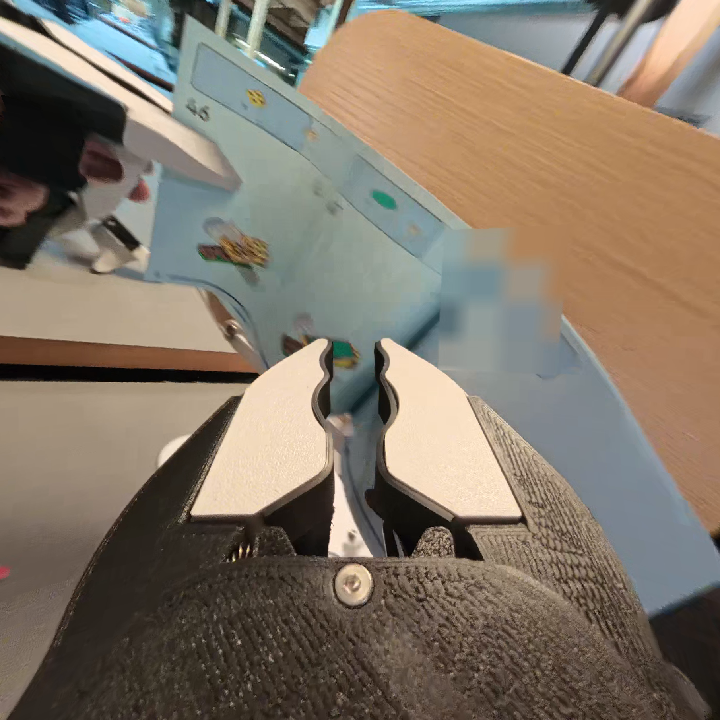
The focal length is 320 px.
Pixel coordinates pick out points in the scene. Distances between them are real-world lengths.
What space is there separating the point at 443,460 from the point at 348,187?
14.9 cm

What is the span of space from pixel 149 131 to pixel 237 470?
14.7cm

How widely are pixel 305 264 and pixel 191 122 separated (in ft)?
0.274

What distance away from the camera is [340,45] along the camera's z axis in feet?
0.701

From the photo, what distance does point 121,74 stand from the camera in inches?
5.84

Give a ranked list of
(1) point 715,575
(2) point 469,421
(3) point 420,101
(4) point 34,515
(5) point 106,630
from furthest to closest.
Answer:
(4) point 34,515 > (3) point 420,101 > (1) point 715,575 > (2) point 469,421 > (5) point 106,630

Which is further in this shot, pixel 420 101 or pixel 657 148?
pixel 420 101

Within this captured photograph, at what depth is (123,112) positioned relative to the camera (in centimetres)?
12.4

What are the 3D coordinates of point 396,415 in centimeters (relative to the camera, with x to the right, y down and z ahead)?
(1.0, 1.5, 8.6)

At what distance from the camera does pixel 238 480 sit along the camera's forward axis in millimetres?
68

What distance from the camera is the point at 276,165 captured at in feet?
0.554

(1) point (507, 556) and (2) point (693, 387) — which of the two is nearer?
(1) point (507, 556)

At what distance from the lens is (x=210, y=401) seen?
0.374m

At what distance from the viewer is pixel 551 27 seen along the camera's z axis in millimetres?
3341

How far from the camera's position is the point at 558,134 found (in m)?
0.166

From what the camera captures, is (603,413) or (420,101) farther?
(420,101)

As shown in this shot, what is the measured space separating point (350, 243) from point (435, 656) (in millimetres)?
168

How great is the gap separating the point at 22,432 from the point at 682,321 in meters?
0.451

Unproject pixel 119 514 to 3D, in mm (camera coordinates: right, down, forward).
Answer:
(-192, 123, 251)

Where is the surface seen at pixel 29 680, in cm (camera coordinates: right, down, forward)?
(-18.4, 17.8, 17.4)

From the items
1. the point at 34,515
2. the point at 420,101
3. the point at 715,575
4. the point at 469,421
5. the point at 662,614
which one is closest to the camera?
the point at 469,421

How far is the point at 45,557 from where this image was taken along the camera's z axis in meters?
0.214
